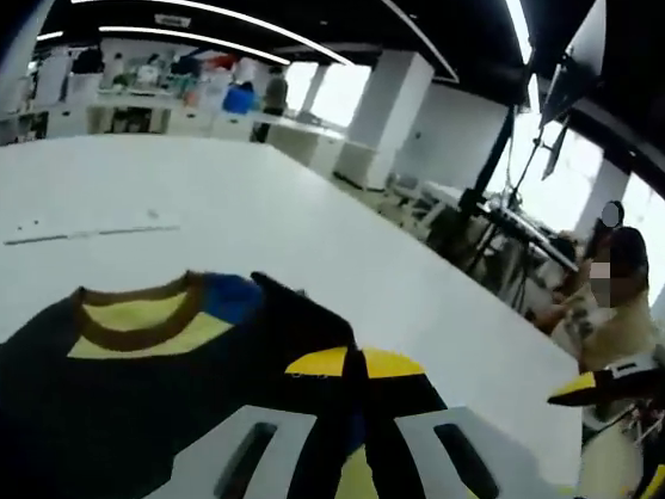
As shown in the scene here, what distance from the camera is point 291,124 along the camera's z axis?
2.576m

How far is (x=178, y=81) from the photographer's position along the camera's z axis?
11.411 feet

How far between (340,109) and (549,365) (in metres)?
5.227

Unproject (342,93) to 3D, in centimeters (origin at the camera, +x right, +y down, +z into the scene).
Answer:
(13.9, -317.9, 448.6)

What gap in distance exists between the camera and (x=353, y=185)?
390.4 cm

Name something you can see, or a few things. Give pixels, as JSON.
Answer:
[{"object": "yellow collar", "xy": [139, 319]}]

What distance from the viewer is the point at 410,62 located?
121.96 inches

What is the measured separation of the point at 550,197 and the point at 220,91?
439.8cm

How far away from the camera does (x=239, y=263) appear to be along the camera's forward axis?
0.889ft

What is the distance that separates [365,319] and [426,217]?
192.0cm

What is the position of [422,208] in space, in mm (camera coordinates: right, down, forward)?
(882, -407, 2375)

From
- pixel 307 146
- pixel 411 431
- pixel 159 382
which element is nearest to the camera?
pixel 411 431

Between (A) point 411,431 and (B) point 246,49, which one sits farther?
(B) point 246,49

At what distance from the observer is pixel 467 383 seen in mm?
209

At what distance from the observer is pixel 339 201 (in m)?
0.582

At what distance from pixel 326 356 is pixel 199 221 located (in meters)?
0.286

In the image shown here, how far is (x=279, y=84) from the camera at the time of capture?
11.477 ft

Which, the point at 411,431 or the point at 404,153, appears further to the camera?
the point at 404,153
